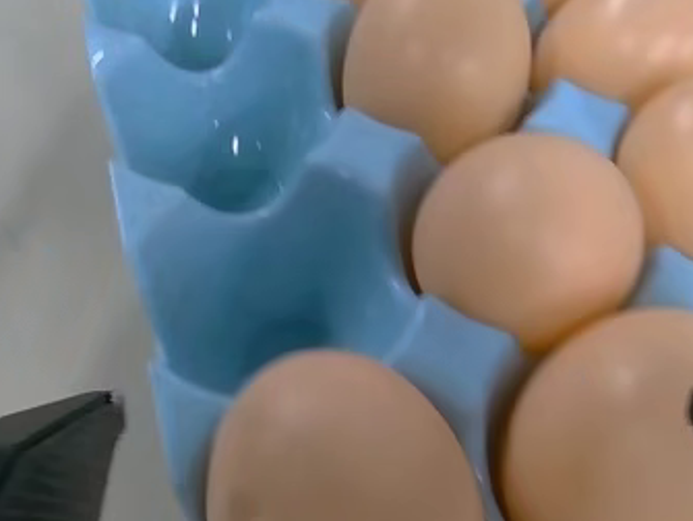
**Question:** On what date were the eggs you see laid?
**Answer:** I can't tell from the photo when the eggs were laid.

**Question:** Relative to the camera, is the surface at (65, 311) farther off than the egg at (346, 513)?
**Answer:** yes

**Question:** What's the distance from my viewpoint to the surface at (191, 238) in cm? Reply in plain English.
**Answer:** Depth: 15.3 centimeters.

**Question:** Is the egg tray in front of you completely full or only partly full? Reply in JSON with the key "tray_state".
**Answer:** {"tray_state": "partly full"}

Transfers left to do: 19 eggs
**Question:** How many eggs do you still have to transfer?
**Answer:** I have 19 eggs left to transfer.

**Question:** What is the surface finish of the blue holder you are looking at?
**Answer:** Smooth and shiny

